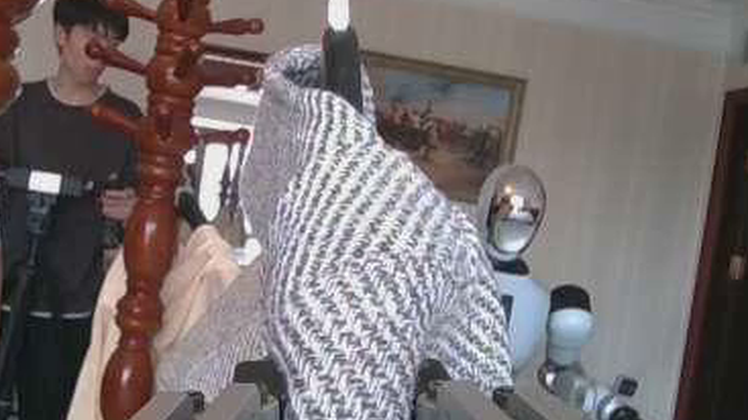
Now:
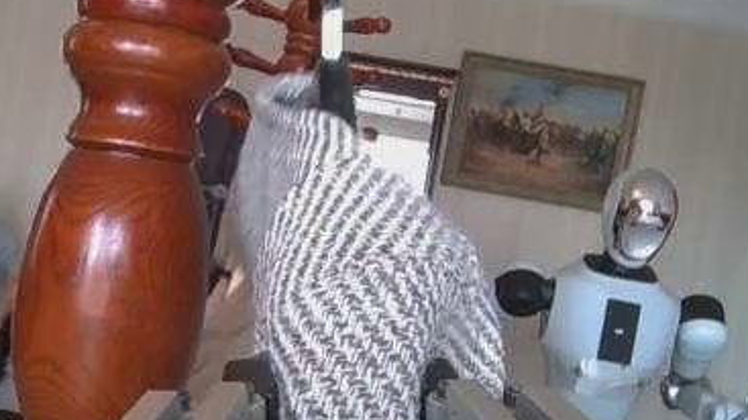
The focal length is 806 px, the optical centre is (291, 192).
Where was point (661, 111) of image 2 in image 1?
[542, 108]
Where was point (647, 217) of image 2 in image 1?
[517, 212]
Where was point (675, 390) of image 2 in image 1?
[552, 376]
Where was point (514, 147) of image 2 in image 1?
[405, 144]
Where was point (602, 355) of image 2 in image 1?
hidden
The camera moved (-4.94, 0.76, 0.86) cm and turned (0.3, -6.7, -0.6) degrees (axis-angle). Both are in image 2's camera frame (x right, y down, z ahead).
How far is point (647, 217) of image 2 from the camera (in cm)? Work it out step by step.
Match in image 1: (517, 212)
Lens distortion: small
Without the rotation = (517, 212) rotated by (-0.3, 6.7, 0.6) degrees = (622, 220)
Shift in x = 622 - 647 = -25 px
Pixels from centre = 622 - 291 = 331 px
Depth = (focal length × move right - pixels from centre × move ahead) / shift = (806 × (-4.94) - 331 × 0.86) / (-25) = (-3981.64 - 284.66) / (-25) = -4266.3 / (-25) = 170.7 cm
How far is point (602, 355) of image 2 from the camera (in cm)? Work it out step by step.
Match in image 1: hidden, so can't triangulate
Depth ≈ 178.2 cm
